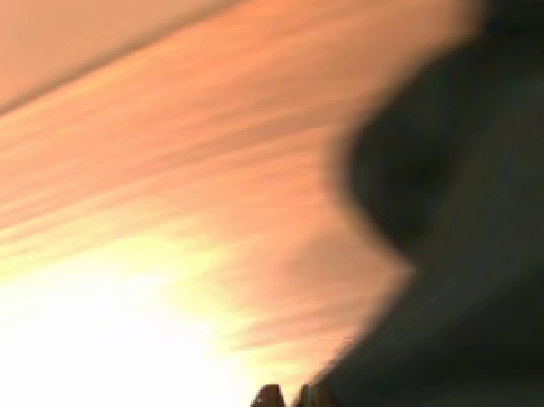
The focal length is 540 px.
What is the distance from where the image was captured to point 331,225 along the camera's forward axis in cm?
32.4

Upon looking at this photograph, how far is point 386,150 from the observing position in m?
0.320

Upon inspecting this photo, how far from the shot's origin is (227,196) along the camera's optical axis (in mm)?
356

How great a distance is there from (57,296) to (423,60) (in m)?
0.297

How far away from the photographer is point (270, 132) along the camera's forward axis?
13.92 inches

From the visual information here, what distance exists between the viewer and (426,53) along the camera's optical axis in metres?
0.323

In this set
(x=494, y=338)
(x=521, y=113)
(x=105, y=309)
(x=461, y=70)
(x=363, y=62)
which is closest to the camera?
(x=494, y=338)

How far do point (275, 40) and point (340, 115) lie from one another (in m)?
0.074

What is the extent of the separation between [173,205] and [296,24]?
0.147m

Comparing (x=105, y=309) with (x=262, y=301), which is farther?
(x=105, y=309)

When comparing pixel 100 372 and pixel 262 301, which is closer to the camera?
pixel 262 301

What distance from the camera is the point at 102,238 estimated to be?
387 millimetres

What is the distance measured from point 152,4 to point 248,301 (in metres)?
0.208

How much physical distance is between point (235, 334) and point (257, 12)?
0.218 metres

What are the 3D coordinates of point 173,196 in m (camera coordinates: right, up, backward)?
(-0.066, 0.004, -0.372)

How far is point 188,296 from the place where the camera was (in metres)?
0.351

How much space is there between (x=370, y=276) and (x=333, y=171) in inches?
2.68

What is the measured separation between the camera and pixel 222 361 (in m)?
0.333

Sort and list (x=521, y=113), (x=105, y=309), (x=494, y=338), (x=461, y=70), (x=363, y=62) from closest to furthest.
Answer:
1. (x=494, y=338)
2. (x=521, y=113)
3. (x=461, y=70)
4. (x=363, y=62)
5. (x=105, y=309)

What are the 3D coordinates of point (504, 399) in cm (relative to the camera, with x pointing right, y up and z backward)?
(11.1, -9.4, -24.8)

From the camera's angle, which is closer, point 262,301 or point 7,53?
point 262,301

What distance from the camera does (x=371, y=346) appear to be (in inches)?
11.27

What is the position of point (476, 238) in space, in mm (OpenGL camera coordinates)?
(106, -18, -271)
